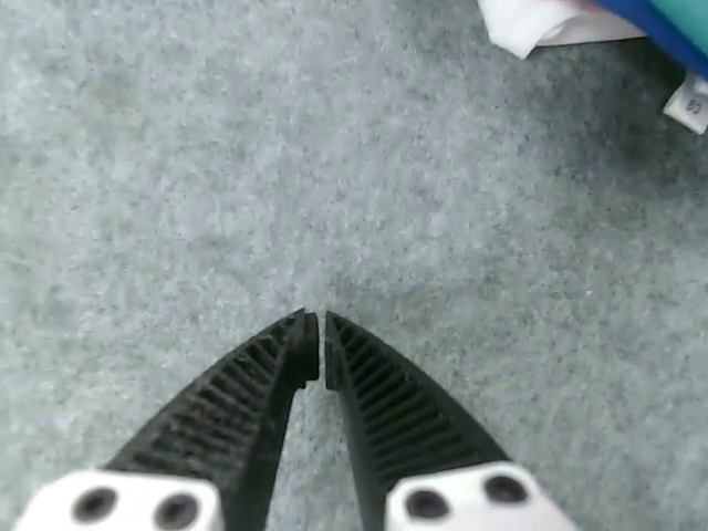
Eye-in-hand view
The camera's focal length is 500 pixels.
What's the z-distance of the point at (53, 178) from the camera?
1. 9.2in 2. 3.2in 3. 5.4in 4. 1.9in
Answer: 3. 5.4in
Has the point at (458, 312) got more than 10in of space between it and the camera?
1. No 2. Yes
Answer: 1. No
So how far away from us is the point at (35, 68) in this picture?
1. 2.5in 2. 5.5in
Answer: 2. 5.5in
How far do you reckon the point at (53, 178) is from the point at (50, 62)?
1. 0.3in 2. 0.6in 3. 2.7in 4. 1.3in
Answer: 4. 1.3in
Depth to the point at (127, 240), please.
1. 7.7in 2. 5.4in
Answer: 2. 5.4in
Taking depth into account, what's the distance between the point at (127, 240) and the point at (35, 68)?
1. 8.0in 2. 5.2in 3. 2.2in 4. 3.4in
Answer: 3. 2.2in
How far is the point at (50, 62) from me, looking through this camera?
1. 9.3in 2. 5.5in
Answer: 2. 5.5in
